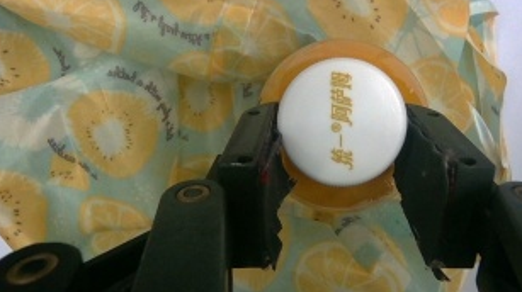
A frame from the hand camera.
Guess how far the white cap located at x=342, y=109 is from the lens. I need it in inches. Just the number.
3.5

